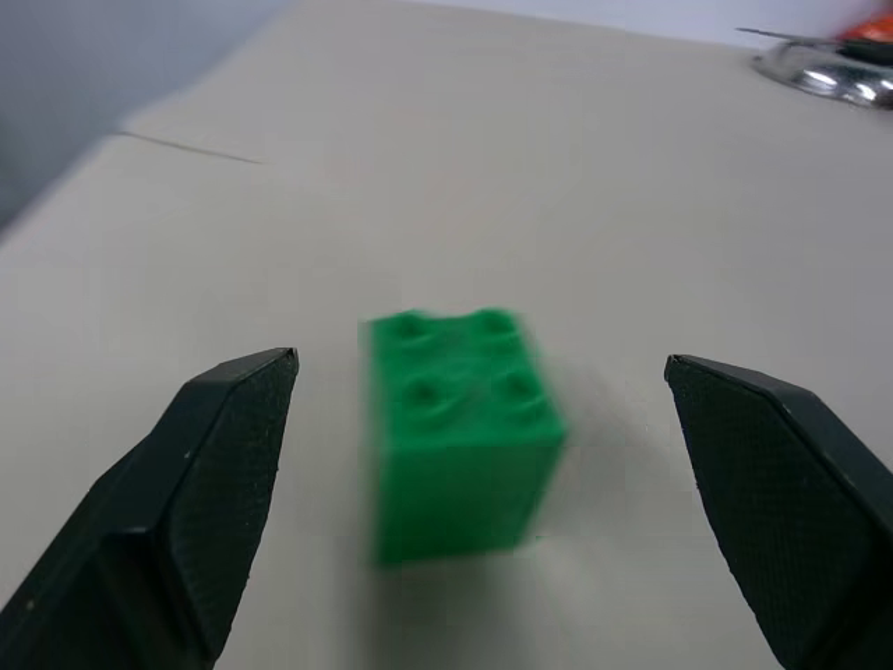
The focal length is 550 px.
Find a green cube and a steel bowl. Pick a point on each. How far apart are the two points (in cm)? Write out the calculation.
Green cube: pixel (461, 426), depth ~ 9.9 cm
Steel bowl: pixel (833, 73), depth ~ 47.6 cm
Offset in the image plane ~ 41.9 cm
Depth offset = 47.6 - 9.9 = 37.7 cm
Straight-line distance = sqrt(offset in the image plane**2 + depth offset**2) = sqrt(41.9**2 + 37.7**2) = 56.4 cm
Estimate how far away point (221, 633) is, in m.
0.07
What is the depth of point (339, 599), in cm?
10.5
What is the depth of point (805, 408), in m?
0.07
